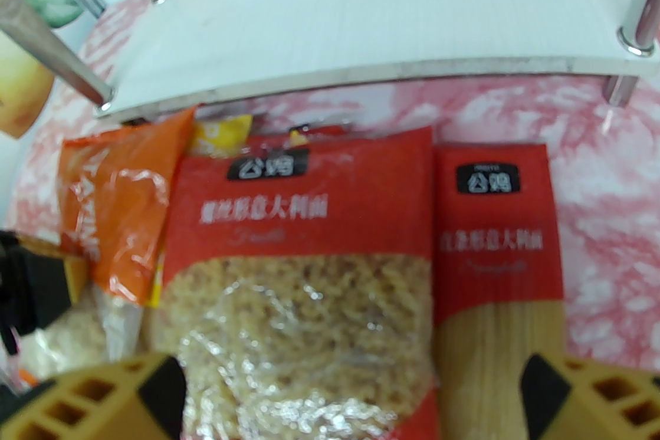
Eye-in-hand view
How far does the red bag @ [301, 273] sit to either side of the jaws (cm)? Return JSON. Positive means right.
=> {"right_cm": -2.8}
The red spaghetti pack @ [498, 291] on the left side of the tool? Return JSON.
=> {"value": false}
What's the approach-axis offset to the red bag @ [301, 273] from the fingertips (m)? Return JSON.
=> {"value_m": 0.095}
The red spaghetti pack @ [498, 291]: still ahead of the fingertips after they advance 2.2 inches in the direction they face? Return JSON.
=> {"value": true}
